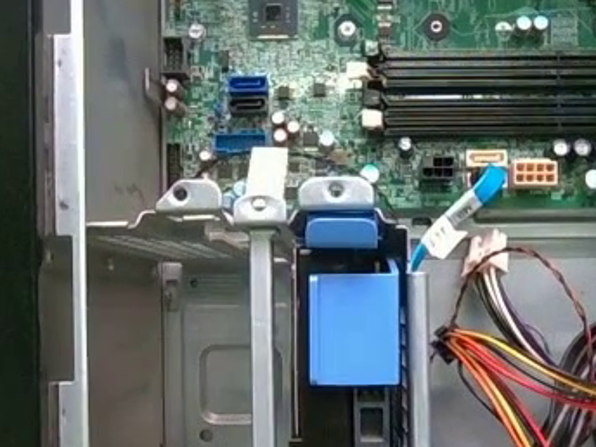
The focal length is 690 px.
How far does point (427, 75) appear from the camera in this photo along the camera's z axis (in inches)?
11.77

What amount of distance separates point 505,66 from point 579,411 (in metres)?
0.150

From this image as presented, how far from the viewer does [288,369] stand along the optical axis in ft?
0.532

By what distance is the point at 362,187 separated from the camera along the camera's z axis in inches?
6.28

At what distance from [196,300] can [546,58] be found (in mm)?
189

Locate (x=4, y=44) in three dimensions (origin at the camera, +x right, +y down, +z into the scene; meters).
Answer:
(-0.062, -0.037, 0.153)

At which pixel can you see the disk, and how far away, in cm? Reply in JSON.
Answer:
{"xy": [356, 326], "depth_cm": 15.8}

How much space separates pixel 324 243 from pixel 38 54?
2.90 inches

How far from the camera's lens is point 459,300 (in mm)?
300

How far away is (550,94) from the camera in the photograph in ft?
0.979

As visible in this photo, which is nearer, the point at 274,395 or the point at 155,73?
the point at 274,395

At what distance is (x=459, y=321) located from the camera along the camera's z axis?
30.3cm

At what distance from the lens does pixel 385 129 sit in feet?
0.983

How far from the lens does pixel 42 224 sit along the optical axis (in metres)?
0.152

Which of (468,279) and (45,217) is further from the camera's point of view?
(468,279)

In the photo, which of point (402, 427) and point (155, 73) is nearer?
point (402, 427)

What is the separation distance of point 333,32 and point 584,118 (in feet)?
0.379

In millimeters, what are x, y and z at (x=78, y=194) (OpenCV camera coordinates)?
(-48, -6, 156)
